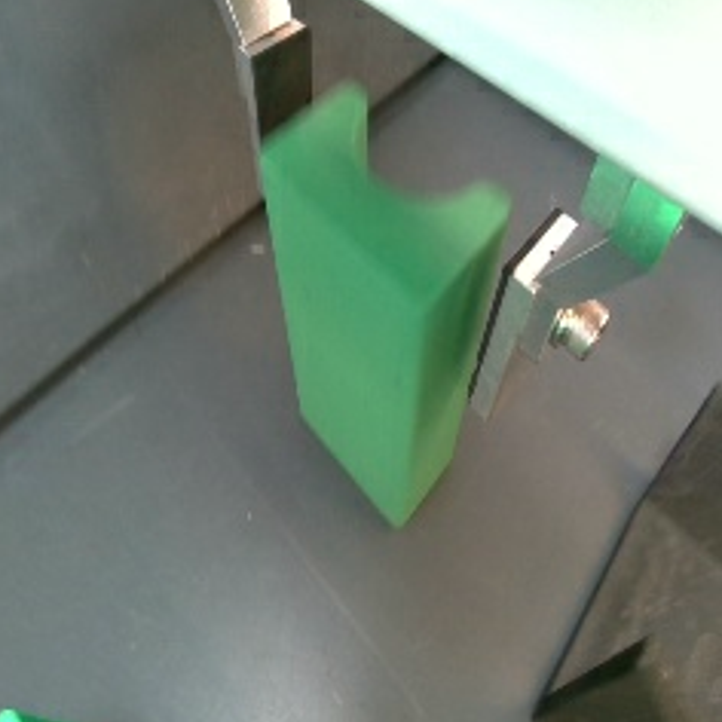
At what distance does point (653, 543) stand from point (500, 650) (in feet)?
0.212

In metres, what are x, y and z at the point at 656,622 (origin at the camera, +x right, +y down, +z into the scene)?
(0.101, 0.067, 0.165)

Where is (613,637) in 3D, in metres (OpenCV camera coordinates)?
(0.085, 0.070, 0.163)

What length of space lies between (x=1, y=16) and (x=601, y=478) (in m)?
0.285

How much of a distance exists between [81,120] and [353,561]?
187 mm

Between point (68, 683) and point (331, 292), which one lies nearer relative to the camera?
point (331, 292)

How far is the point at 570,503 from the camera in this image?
0.627 ft

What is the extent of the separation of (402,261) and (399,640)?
0.108 meters

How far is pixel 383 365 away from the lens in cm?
12.9

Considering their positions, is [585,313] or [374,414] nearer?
[585,313]

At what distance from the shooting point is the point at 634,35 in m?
0.063

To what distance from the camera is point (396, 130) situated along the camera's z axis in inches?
11.69

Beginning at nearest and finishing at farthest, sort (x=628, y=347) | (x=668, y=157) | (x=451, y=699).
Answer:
(x=668, y=157), (x=451, y=699), (x=628, y=347)

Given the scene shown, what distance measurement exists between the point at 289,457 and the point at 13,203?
143 millimetres

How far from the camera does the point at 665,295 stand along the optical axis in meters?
0.238

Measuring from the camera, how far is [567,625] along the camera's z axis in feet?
0.561

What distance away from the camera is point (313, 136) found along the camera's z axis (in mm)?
132

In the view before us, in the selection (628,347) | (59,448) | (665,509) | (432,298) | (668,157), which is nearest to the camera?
(668,157)

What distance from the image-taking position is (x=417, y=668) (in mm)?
165

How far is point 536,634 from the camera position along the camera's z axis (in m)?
0.170

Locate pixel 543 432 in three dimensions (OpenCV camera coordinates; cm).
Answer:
(7.7, 2.3, 20.5)

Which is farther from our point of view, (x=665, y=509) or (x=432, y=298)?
(x=665, y=509)

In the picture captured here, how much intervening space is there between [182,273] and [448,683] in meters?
0.185
